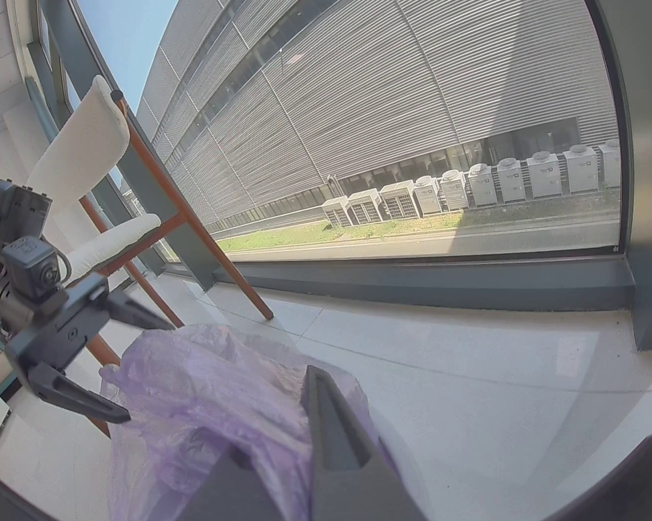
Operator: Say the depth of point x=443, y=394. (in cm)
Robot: 34.8 cm or so.
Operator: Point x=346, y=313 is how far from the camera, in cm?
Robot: 60.4 cm from the camera.
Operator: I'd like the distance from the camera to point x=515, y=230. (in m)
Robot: Roughly 0.399 m.
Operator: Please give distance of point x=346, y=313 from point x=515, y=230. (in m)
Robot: Approximately 0.394 m.
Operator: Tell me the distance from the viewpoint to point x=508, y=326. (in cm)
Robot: It's about 37.4 cm away.
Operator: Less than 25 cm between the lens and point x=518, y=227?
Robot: no
